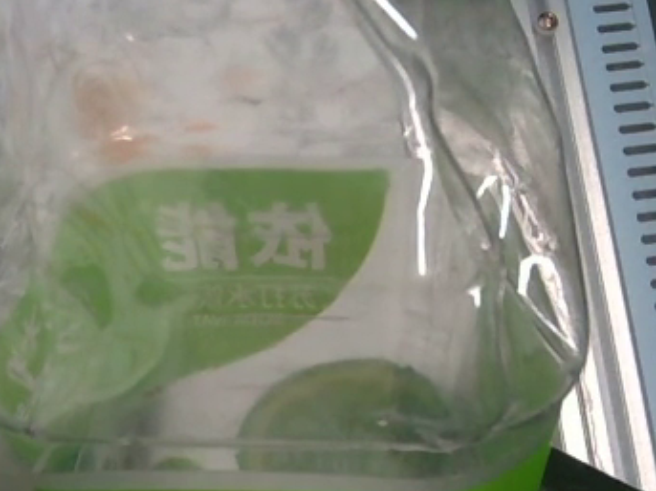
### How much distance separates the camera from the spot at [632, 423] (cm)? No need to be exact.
35

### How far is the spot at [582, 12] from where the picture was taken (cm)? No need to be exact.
39

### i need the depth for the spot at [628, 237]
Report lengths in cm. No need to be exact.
37

